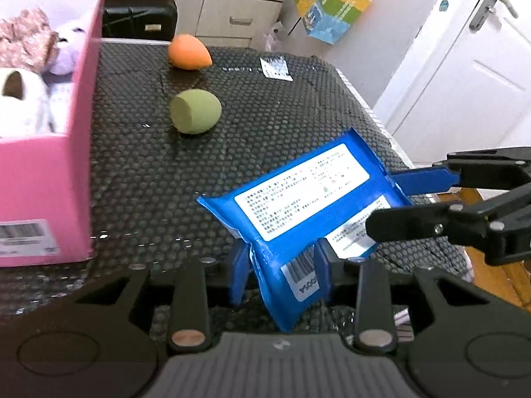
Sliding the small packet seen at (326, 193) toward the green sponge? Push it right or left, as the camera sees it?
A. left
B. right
A. left
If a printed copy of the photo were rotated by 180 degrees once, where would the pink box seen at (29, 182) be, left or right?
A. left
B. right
B. right
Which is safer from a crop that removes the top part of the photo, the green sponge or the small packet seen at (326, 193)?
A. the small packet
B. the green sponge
A. the small packet
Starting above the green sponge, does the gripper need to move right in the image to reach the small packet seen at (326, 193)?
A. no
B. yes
B. yes
